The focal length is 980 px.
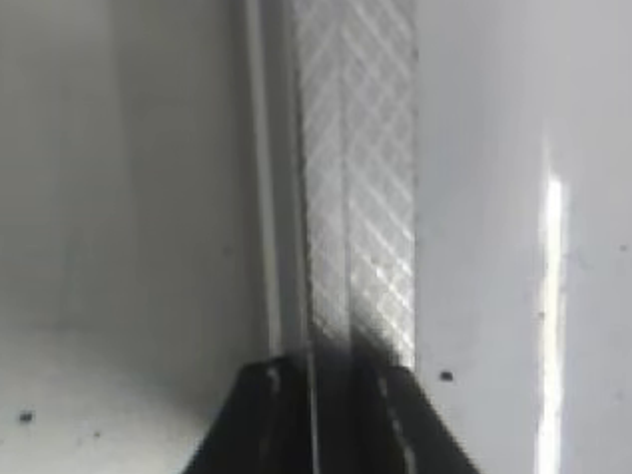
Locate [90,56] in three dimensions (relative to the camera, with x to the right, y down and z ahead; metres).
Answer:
(-0.025, -0.020, 0.106)

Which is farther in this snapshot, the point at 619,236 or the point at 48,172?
the point at 619,236

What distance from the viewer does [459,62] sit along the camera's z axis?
0.405 feet

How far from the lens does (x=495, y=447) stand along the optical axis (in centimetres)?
15.0

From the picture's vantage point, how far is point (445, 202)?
0.130m

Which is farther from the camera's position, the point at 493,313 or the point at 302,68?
the point at 493,313

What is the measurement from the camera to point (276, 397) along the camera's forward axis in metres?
0.113

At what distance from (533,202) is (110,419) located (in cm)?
6.3

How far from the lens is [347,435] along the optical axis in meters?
0.125

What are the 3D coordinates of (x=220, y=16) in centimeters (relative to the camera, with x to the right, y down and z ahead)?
(-1.1, -2.5, 11.0)

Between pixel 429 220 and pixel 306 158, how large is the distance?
0.025 metres

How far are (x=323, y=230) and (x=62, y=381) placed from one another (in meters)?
0.037

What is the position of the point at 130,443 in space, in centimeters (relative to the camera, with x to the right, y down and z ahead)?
(-2.4, 2.6, 12.6)

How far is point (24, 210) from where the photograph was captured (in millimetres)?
110

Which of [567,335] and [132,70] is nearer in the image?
[132,70]

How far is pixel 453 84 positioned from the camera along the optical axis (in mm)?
124

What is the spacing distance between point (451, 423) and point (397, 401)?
36 mm

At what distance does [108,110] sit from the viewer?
0.109m

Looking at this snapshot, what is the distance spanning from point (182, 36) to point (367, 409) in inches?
1.84

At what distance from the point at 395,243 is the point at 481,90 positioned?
0.078 feet

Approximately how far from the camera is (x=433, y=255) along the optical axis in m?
0.133
